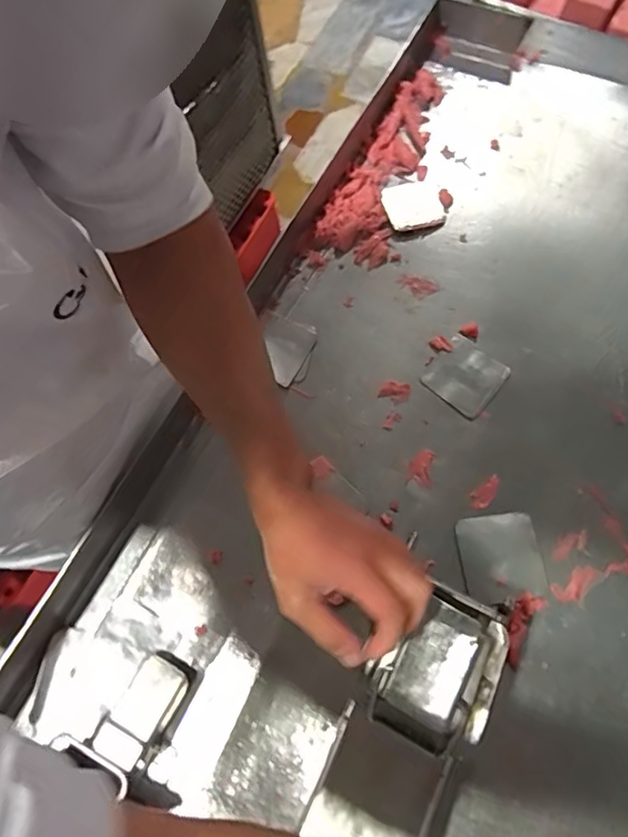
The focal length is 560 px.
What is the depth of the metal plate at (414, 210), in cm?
80.9
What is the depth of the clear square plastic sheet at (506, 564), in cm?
60.4
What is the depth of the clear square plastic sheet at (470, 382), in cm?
69.7
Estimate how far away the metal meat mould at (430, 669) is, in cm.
44.8
